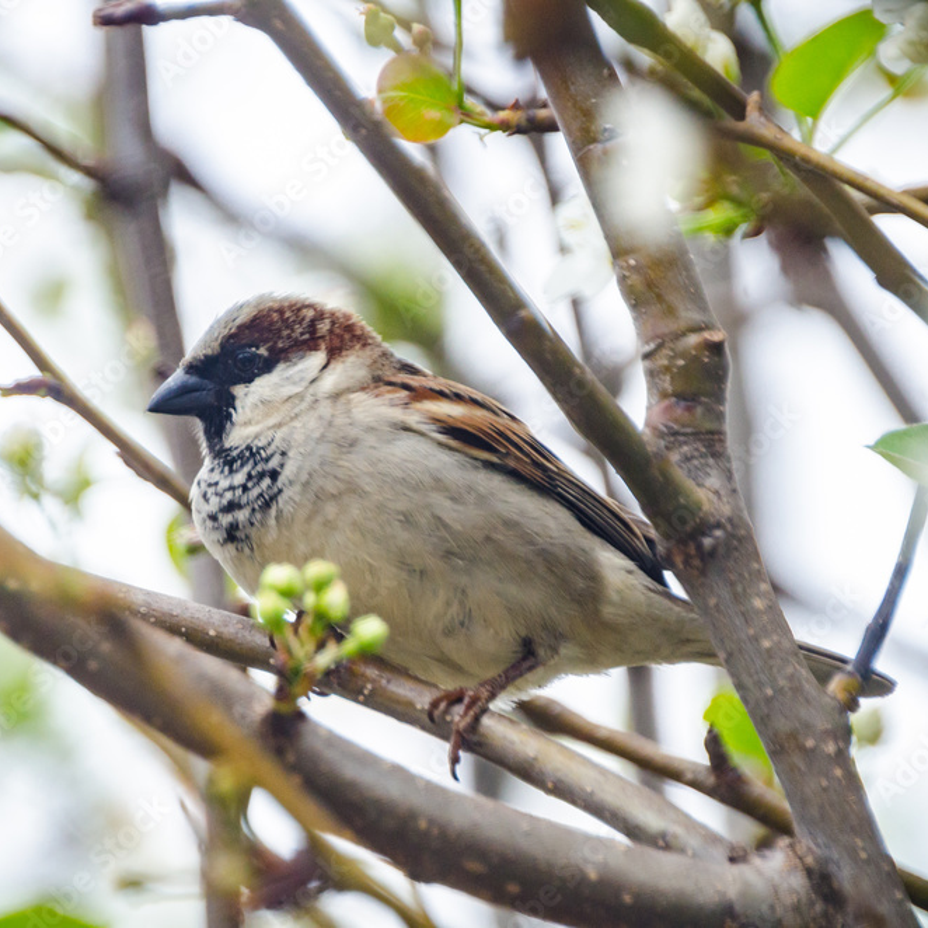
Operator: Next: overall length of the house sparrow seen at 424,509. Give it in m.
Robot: 0.140m
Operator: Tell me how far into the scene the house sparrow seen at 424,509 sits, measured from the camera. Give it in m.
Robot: 0.289m
